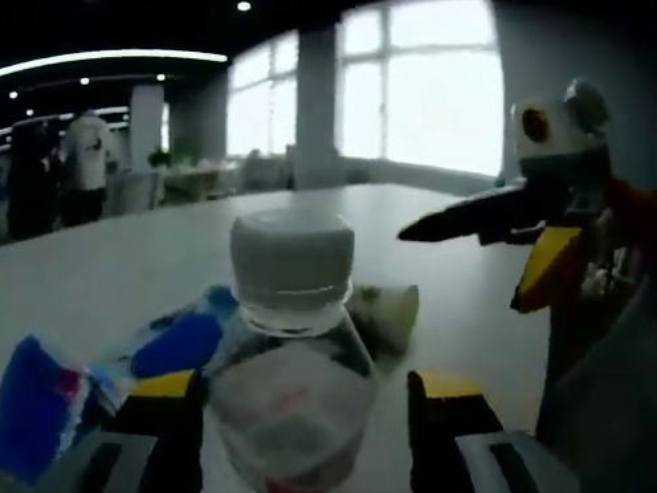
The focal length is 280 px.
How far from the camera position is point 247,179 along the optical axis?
8.761ft

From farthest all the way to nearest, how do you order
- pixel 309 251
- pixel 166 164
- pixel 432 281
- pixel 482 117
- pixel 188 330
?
pixel 166 164
pixel 482 117
pixel 432 281
pixel 188 330
pixel 309 251

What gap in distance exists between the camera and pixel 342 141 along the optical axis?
282.6cm

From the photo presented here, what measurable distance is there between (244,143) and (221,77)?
1.48 m

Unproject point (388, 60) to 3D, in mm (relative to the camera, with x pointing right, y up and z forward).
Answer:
(619, 1779, 2224)

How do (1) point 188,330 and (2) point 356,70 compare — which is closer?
(1) point 188,330

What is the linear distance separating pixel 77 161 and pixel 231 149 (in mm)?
2782

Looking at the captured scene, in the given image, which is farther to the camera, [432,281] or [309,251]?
[432,281]

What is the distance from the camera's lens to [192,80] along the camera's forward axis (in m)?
4.60

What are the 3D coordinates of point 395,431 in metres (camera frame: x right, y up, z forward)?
(0.056, -0.142, 0.179)

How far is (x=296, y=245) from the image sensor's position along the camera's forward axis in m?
0.07

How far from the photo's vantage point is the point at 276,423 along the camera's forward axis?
6.4 centimetres

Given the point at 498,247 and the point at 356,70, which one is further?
the point at 356,70

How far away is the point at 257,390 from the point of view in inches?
2.54

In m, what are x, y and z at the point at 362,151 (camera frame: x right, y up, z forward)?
(0.352, 0.954, 2.713)

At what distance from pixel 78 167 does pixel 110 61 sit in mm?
3291

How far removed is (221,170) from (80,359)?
3.15 metres

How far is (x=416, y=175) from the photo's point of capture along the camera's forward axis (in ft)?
7.75

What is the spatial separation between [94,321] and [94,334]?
3.3 centimetres

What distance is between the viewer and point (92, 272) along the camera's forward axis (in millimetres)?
386

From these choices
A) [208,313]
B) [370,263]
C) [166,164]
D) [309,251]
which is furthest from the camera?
[166,164]

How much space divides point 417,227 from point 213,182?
3271 mm

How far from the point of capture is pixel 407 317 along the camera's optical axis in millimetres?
277
